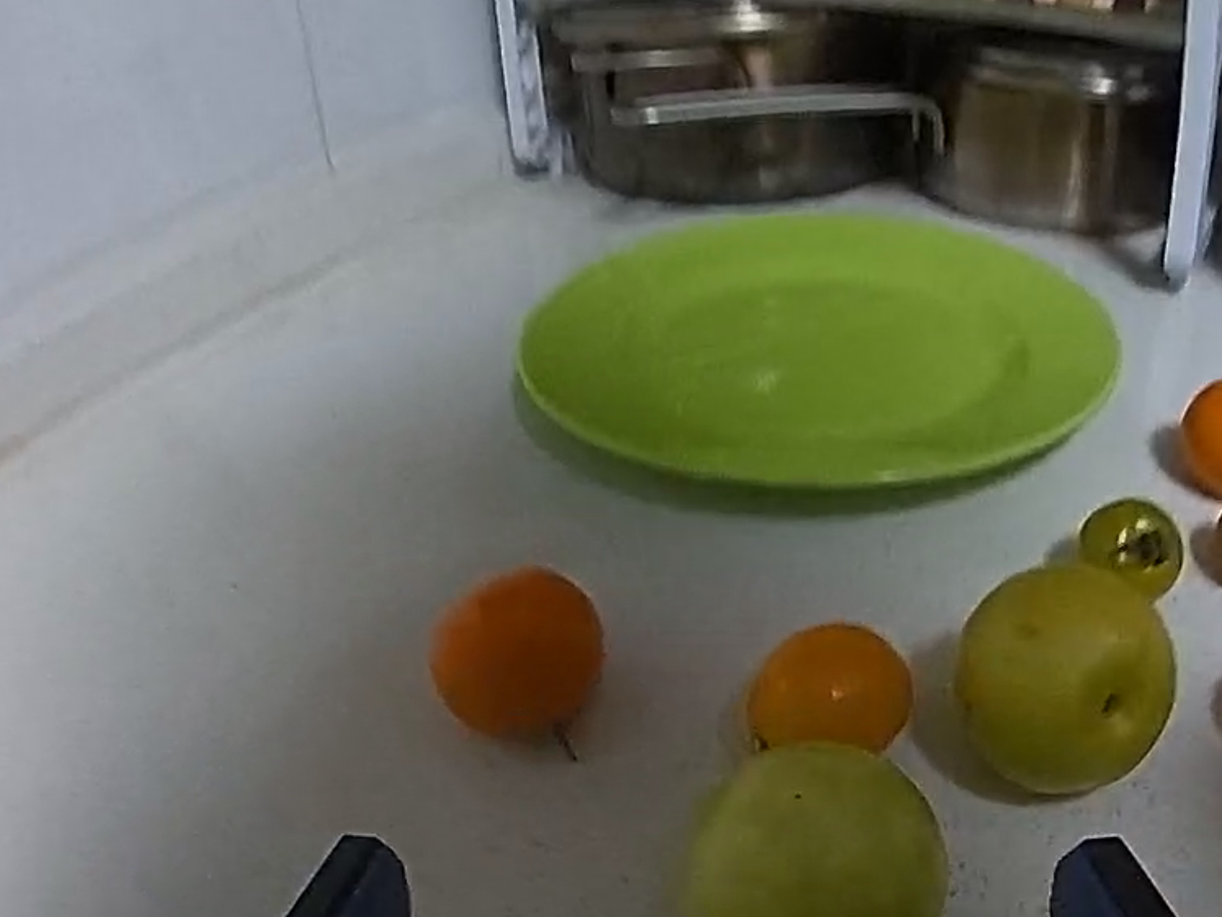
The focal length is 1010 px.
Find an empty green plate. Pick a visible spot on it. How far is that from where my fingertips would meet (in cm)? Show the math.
Where the fingertips would meet: pixel (727, 843), depth ≈ 13.1 cm
Empty green plate: pixel (811, 366), depth ≈ 36.3 cm
Ahead = object depth − fingertip depth = 36.3 − 13.1 = 23.2 cm
Right of the fingertips ≈ 3.0 cm
Down from the fingertips ≈ -11.3 cm
Distance = √(ahead² + right² + down²) = √(23.2² + 3.0² + (-11.3)²) = 26.0 cm
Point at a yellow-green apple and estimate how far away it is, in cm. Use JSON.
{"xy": [1061, 684], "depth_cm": 18.9}
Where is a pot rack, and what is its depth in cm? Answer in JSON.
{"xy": [871, 93], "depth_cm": 46.2}
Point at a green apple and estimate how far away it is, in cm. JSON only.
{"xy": [811, 873], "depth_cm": 16.1}
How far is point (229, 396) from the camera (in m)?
0.392
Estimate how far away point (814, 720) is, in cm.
20.9
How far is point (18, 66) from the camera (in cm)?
32.2
